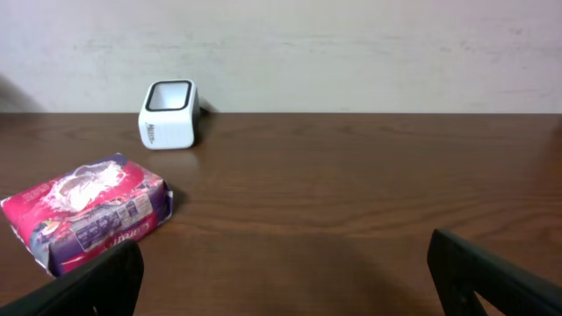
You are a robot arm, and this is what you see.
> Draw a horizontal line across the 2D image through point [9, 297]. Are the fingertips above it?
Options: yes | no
yes
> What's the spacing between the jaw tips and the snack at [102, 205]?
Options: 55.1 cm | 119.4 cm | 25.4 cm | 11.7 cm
25.4 cm
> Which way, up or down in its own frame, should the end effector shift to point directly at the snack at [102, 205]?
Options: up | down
down
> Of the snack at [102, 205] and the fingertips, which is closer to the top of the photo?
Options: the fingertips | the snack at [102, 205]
the snack at [102, 205]
